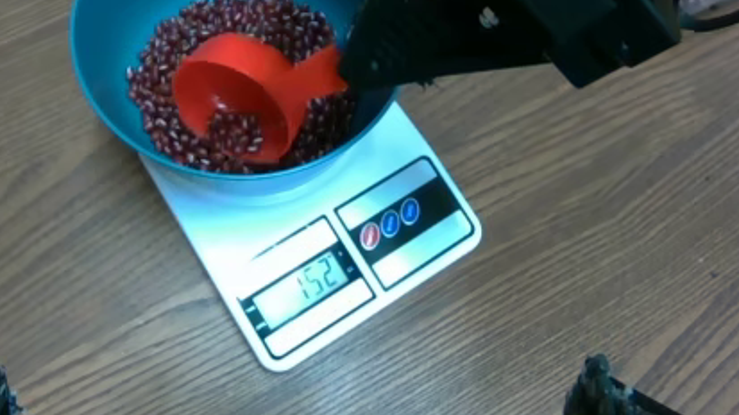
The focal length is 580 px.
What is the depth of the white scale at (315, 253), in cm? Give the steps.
Real span ≈ 15.1 cm
Edges: (207, 270), (424, 142)
Apparent span = √((424 − 207)² + (270 − 142)²) = 252 px
Distance from the camera = focal length × real span / apparent span = 580 × 15.1 / 252 = 34.8 cm
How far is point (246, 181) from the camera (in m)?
0.27
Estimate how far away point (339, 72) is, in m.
0.23
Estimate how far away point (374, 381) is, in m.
0.33
